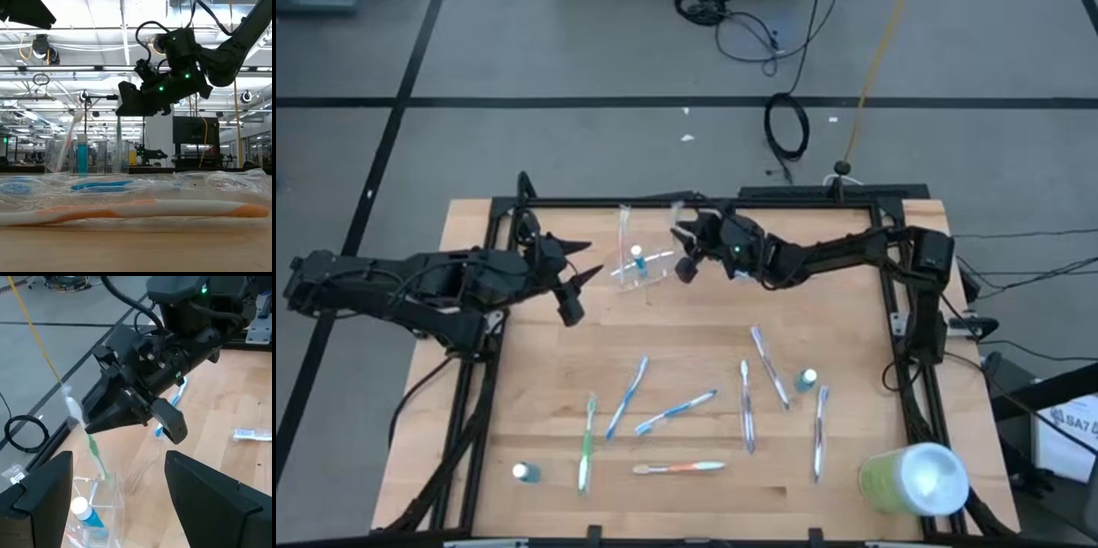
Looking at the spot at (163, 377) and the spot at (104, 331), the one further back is the spot at (104, 331).
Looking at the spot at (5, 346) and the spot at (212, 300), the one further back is the spot at (5, 346).
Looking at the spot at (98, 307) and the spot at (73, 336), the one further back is the spot at (98, 307).
